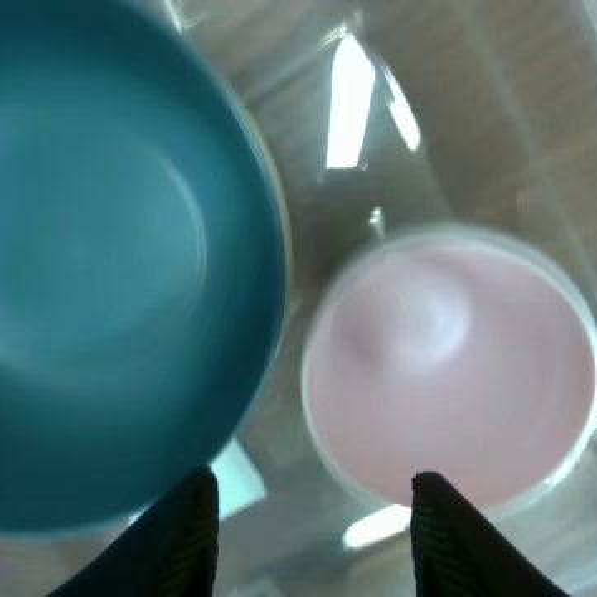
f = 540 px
Prompt: Say whether I should move up or down, in my camera's view, to point at the container seen at (451, 110).
Response: up

Prompt: After going 300 millimetres forward, am I still short of the blue bowl seen at (38, 242)? True or false?
Response: false

Prompt: For the next grasp on the blue bowl seen at (38, 242), shift left or shift right?
Response: left

Prompt: Q: lateral offset of the container seen at (451, 110) from the end effector's fingertips. Don't use digits.
Response: fifty-seven millimetres to the right

Prompt: What distance along the pointing axis separates the jaws from the container seen at (451, 110)? Don't use digits.
Response: one hundred seventy millimetres

